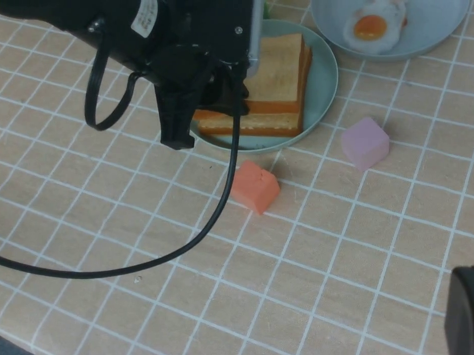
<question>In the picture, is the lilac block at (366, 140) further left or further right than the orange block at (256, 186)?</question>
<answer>right</answer>
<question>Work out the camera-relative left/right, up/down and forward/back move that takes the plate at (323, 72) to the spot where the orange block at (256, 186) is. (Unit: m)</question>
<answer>left 0.070 meters; down 0.132 meters; back 0.083 meters</answer>
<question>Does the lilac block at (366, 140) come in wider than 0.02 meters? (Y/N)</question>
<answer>Y</answer>
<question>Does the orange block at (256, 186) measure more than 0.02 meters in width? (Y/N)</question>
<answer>Y</answer>
